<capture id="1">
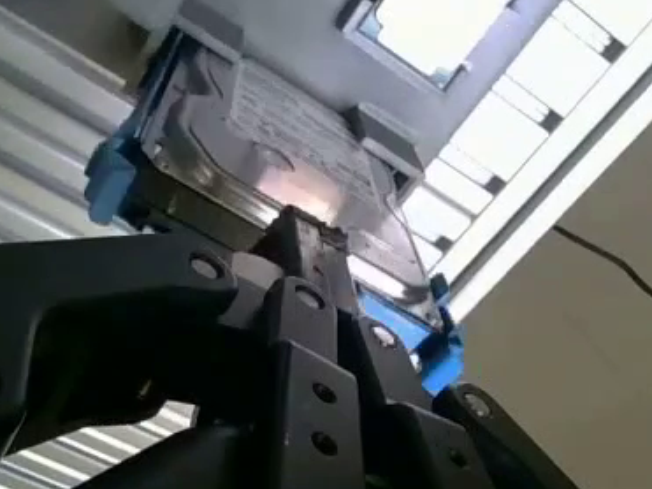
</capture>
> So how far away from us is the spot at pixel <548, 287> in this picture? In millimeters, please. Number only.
1375
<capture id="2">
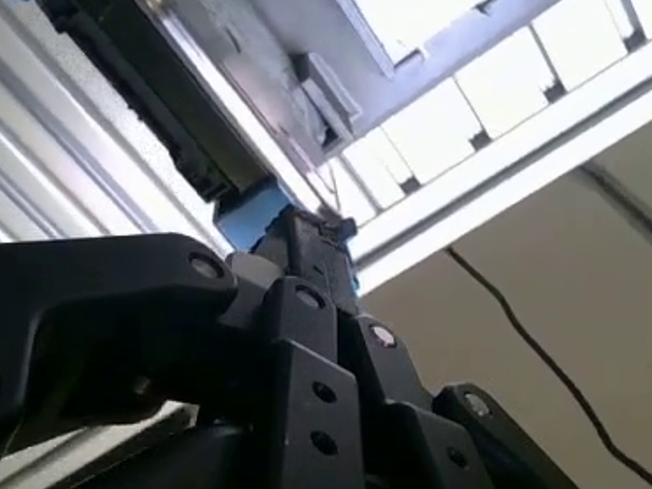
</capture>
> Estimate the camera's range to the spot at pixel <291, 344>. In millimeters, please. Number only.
100
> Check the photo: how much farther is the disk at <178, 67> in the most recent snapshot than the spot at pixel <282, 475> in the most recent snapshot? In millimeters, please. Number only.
89
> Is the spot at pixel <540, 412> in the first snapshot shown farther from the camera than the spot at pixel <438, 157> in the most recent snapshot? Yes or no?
yes
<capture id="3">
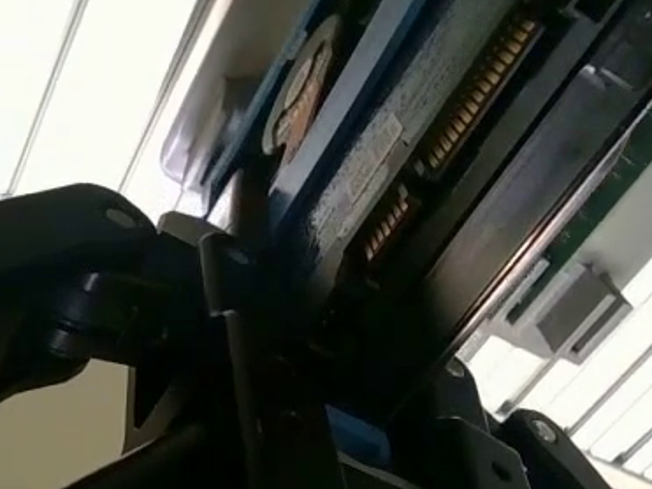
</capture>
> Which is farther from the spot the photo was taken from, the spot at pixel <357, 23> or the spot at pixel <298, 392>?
spot at pixel <357, 23>
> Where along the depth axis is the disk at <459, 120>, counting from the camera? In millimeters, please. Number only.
108
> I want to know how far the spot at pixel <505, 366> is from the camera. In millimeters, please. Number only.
351
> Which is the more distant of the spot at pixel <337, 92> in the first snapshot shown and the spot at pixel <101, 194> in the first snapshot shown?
spot at pixel <337, 92> in the first snapshot shown
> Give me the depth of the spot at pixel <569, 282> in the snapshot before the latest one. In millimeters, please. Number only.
1068
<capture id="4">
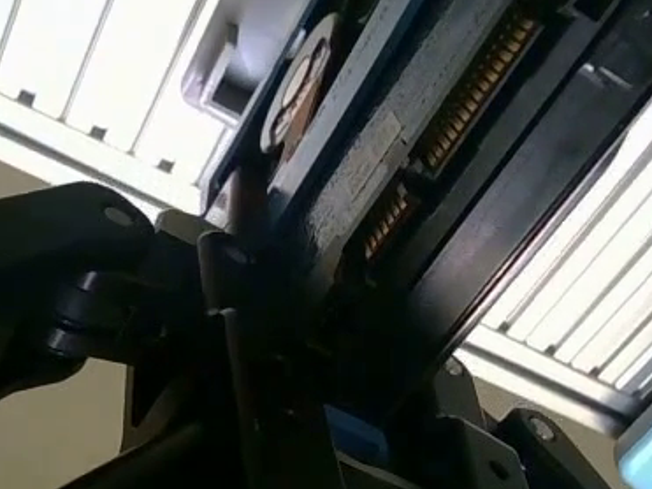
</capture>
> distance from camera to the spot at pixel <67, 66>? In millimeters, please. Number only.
367
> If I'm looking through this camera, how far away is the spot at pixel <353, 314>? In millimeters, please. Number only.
116
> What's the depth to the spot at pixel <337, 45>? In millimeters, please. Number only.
162
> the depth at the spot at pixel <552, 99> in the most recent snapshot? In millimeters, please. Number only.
100
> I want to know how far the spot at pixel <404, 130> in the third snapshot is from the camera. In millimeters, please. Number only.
115
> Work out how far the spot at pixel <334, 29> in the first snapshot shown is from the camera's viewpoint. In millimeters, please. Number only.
307
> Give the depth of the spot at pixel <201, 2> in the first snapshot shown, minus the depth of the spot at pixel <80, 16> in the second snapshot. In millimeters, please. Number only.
142
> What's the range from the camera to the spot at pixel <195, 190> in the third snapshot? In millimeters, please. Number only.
294
